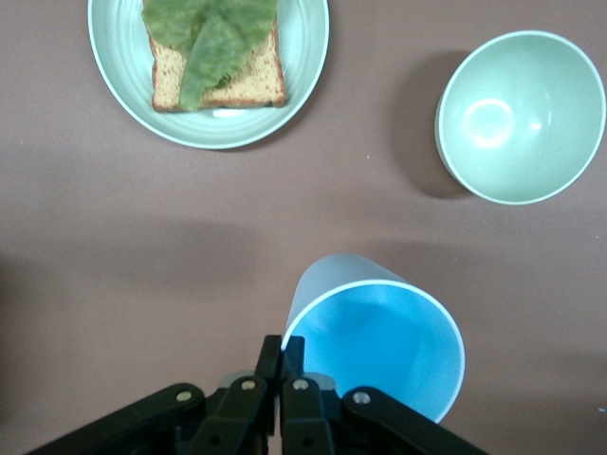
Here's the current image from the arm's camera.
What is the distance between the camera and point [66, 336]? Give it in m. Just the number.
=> 0.371
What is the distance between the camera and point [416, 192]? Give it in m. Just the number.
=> 0.355
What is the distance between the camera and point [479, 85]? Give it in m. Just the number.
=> 0.325
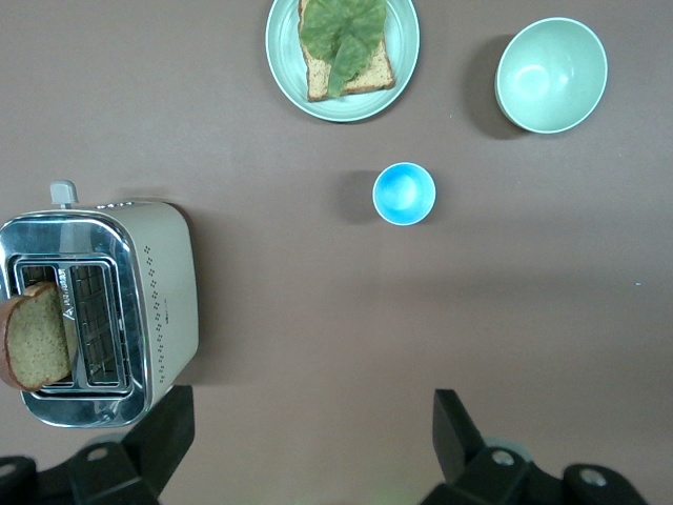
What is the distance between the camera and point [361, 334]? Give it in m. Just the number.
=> 0.626
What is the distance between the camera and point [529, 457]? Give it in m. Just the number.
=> 0.663
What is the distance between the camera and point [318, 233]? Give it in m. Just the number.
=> 0.597
